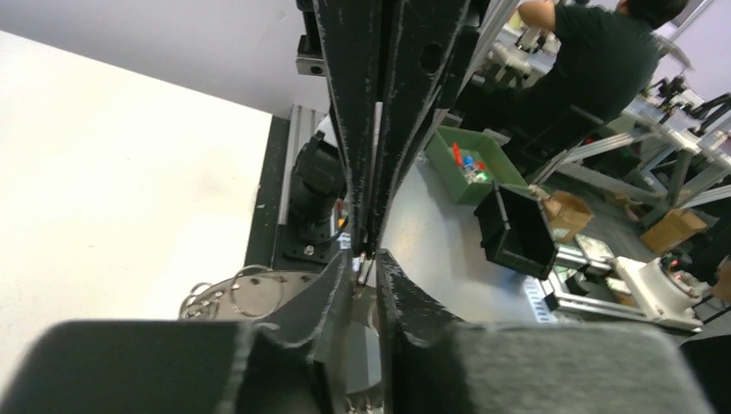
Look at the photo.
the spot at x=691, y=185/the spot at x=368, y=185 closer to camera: The spot at x=368, y=185
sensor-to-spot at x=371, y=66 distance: 12.4 cm
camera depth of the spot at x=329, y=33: 12.1 cm
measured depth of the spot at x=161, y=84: 66.7 cm
